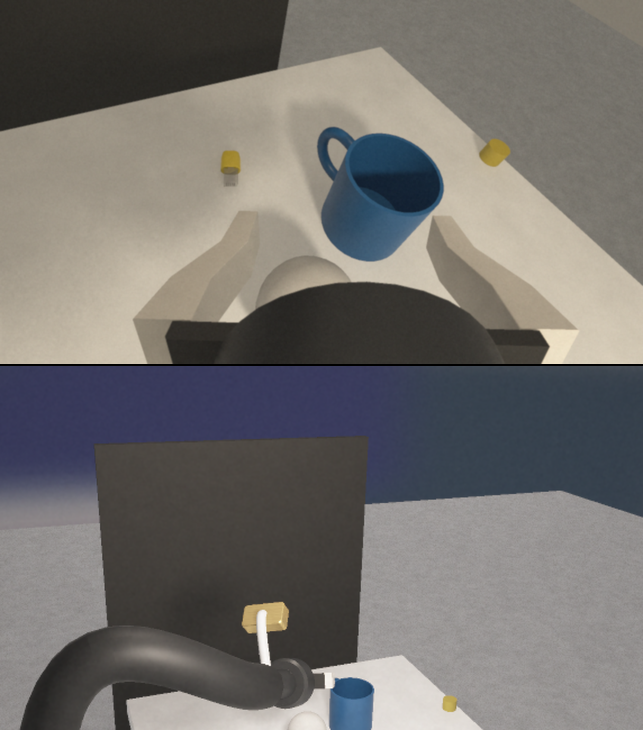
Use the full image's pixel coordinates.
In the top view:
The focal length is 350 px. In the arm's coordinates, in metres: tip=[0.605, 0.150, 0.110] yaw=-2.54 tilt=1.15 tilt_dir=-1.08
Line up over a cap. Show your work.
Cap: at (494, 152)
Spot straight below the gripper: (314, 279)
Offset right in the picture ≈ 0.215 m
Offset up in the picture ≈ 0.191 m
Picture right, in the arm's axes = (cos(yaw), sin(yaw)) = (cos(-2.54), sin(-2.54)) = (-0.824, -0.566)
Picture up, in the arm's axes = (-sin(yaw), cos(yaw)) = (0.566, -0.824)
Move = offset right * picture right + offset up * picture up = 0.215 * (-0.824, -0.566) + 0.191 * (0.566, -0.824) = (-0.069, -0.279) m
New position = tip + move = (0.605, 0.150) + (-0.069, -0.279) = (0.536, -0.129) m
Length of the move = sqrt((-0.069)^2 + (-0.279)^2) = 0.287 m
Already lined up (within 0.02 m)? 0.287 >= 0.02, so no
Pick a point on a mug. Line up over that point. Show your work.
Mug: at (385, 183)
Spot straight below the gripper: (314, 279)
Offset right in the picture ≈ 0.074 m
Offset up in the picture ≈ 0.119 m
Picture right, in the arm's axes = (cos(yaw), sin(yaw)) = (cos(-2.54), sin(-2.54)) = (-0.824, -0.566)
Picture up, in the arm's axes = (-sin(yaw), cos(yaw)) = (0.566, -0.824)
Move = offset right * picture right + offset up * picture up = 0.074 * (-0.824, -0.566) + 0.119 * (0.566, -0.824) = (0.006, -0.140) m
New position = tip + move = (0.605, 0.150) + (0.006, -0.140) = (0.611, 0.010) m
Length of the move = sqrt(0.006^2 + (-0.140)^2) = 0.140 m
Already lined up (within 0.02 m)? 0.140 >= 0.02, so no
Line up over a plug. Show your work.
Plug: at (231, 167)
Spot straight below the gripper: (314, 279)
Offset right in the picture ≈ -0.067 m
Offset up in the picture ≈ 0.115 m
Picture right, in the arm's axes = (cos(yaw), sin(yaw)) = (cos(-2.54), sin(-2.54)) = (-0.824, -0.566)
Picture up, in the arm's axes = (-sin(yaw), cos(yaw)) = (0.566, -0.824)
Move = offset right * picture right + offset up * picture up = -0.067 * (-0.824, -0.566) + 0.115 * (0.566, -0.824) = (0.120, -0.057) m
New position = tip + move = (0.605, 0.150) + (0.120, -0.057) = (0.725, 0.093) m
Length of the move = sqrt(0.120^2 + (-0.057)^2) = 0.133 m
Already lined up (within 0.02 m)? 0.133 >= 0.02, so no
